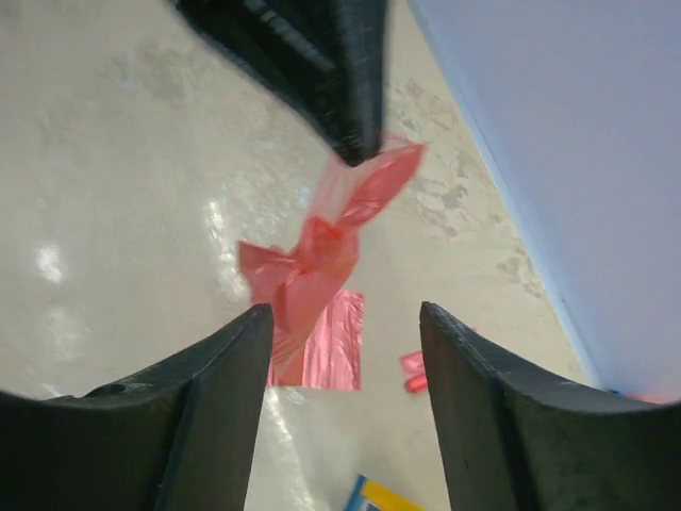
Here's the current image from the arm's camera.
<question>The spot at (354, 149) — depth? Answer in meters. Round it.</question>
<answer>0.15 m</answer>
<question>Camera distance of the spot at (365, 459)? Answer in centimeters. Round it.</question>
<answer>45 cm</answer>
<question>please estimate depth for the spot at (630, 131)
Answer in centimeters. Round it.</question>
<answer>46 cm</answer>
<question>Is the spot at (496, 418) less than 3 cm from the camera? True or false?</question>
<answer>False</answer>
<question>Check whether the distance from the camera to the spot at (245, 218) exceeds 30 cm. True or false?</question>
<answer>True</answer>
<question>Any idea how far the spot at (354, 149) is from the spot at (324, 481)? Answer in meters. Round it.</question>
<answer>0.38 m</answer>
